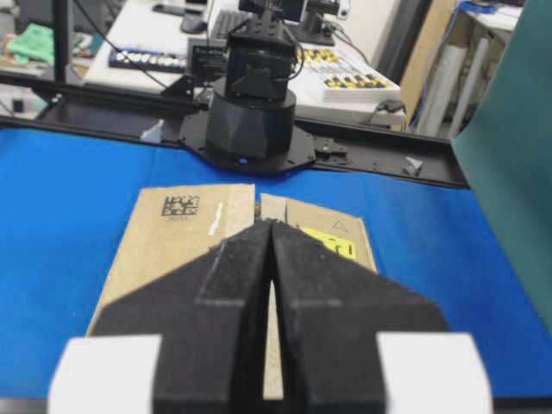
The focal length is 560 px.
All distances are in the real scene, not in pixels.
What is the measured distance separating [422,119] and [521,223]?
253.6 cm

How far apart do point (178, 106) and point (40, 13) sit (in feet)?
7.480

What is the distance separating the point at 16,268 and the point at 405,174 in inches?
23.22

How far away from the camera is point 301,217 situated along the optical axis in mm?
502

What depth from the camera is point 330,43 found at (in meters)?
1.615

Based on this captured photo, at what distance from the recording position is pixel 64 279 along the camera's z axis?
533 mm

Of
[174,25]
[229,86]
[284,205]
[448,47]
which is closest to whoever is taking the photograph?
[284,205]

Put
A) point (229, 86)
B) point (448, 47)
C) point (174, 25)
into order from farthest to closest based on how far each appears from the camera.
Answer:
point (448, 47), point (174, 25), point (229, 86)

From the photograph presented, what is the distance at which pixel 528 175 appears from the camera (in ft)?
2.334

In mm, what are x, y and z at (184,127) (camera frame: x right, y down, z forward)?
(-132, -130, 834)

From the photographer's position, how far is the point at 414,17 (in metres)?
2.525

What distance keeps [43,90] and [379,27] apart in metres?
1.993

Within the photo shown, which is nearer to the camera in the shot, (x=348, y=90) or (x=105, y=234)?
(x=105, y=234)

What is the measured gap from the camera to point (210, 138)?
2.616ft

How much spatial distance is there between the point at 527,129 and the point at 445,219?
15.7 centimetres

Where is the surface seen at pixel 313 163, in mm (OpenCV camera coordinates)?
(61, -76, 835)

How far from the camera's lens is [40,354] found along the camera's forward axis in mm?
456

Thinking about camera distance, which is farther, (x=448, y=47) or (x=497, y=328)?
(x=448, y=47)

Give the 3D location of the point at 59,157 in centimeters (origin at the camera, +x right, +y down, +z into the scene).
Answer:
(-27.2, -7.3, 71.6)

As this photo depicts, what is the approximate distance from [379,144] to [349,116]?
0.971ft

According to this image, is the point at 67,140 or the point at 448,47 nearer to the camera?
the point at 67,140

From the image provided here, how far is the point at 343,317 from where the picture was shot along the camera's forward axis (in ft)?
0.238

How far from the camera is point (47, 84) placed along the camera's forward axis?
0.893 m
